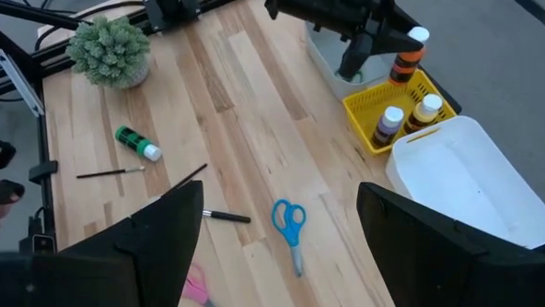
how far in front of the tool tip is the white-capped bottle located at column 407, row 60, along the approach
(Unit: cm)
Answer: Approx. 34.4 centimetres.
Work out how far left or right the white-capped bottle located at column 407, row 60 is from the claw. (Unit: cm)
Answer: Right: 20.9 centimetres.
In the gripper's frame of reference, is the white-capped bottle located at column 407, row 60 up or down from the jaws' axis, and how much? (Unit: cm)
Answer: Up: 1.5 centimetres.
